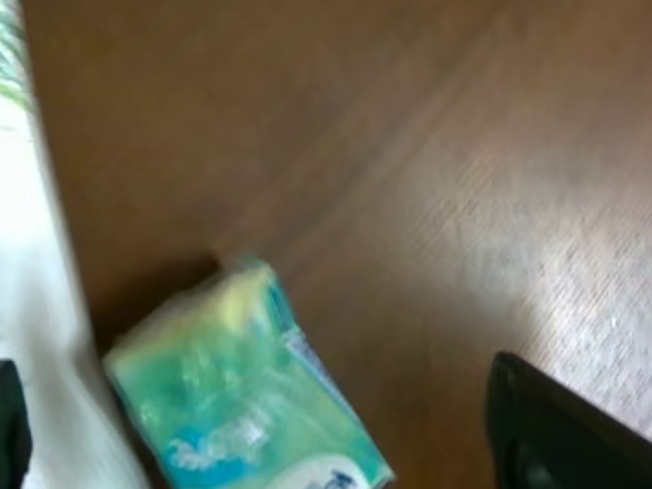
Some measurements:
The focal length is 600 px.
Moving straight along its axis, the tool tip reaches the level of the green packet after 33mm.
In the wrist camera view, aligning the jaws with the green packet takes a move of 3mm to the left and 42mm down.
